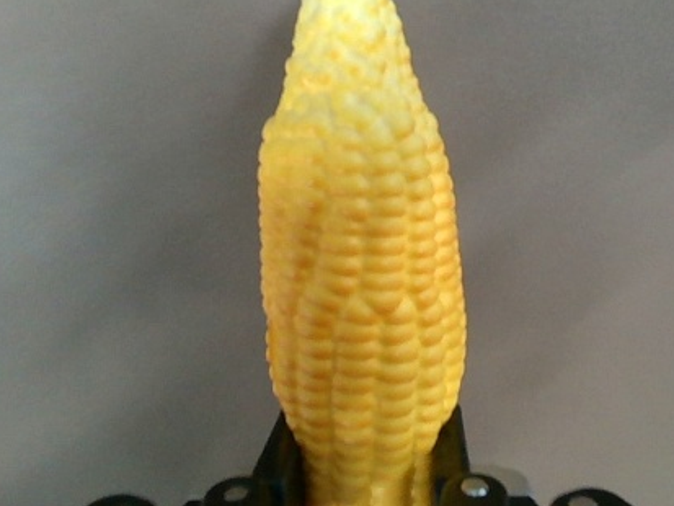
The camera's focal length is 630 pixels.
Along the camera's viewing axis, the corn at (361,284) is 12.6 cm out.
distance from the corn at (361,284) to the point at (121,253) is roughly 12.4 cm
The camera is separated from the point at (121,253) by 22.3 cm.
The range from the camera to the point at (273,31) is 19.0 cm.
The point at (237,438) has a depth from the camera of 26.3 cm.
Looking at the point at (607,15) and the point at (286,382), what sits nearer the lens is the point at (286,382).
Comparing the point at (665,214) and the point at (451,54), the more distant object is the point at (665,214).
